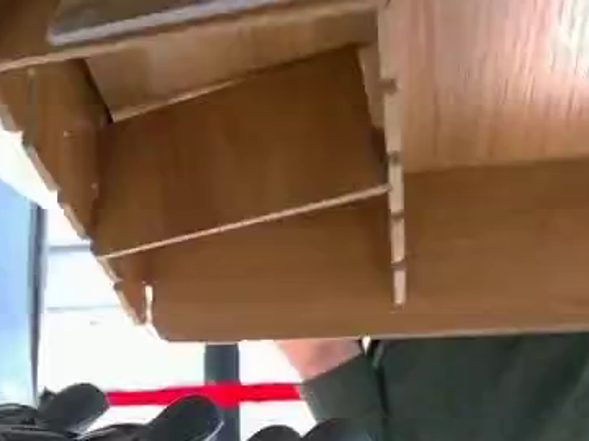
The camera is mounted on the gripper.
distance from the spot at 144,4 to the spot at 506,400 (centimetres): 78.1
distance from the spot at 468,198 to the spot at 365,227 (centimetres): 3.8
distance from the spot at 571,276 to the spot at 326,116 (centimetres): 10.3
